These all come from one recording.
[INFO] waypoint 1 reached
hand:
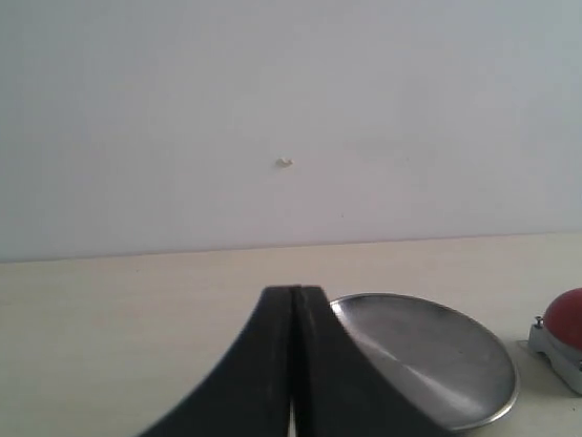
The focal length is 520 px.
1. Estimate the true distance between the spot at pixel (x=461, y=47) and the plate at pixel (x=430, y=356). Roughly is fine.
0.39 m
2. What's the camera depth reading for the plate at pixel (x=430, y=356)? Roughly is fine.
0.50 m
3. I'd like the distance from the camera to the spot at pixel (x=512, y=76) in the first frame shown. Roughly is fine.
0.69 m
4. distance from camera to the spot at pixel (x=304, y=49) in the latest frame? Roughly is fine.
0.62 m
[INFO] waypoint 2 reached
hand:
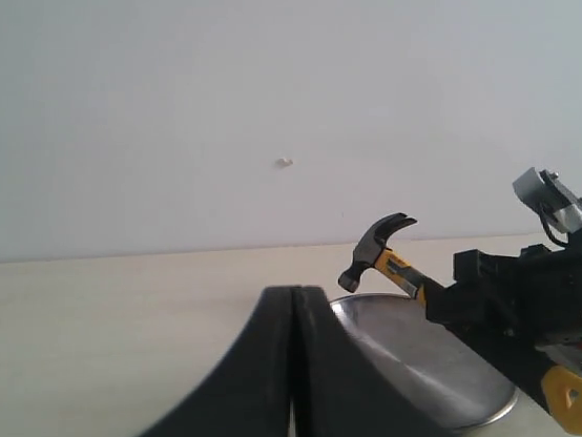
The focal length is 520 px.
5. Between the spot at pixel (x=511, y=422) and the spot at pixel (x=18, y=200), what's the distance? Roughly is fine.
0.58 m
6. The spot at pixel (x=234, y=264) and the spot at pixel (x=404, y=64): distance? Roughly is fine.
0.34 m
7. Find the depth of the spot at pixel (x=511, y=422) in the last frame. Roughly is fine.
0.43 m
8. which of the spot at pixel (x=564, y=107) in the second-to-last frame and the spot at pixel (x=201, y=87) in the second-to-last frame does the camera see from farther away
The spot at pixel (x=564, y=107) in the second-to-last frame
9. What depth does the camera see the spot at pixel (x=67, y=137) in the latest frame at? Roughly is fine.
0.61 m
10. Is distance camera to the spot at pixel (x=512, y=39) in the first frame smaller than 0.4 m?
No
